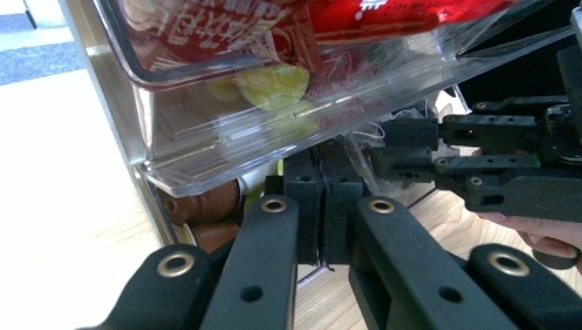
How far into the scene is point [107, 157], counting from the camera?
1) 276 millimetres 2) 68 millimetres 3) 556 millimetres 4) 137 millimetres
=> 1)
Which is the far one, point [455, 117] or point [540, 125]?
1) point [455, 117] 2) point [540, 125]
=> 1)
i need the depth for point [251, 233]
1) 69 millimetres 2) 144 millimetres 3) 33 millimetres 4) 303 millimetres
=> 1)
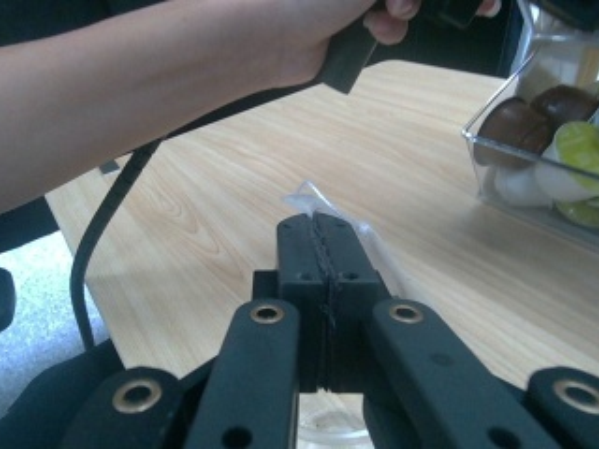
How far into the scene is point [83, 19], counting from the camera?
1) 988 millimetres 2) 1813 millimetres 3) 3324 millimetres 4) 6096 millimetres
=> 1)
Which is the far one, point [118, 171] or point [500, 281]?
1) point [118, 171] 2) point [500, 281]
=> 1)
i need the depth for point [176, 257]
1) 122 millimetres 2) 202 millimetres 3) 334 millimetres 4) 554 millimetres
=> 3)
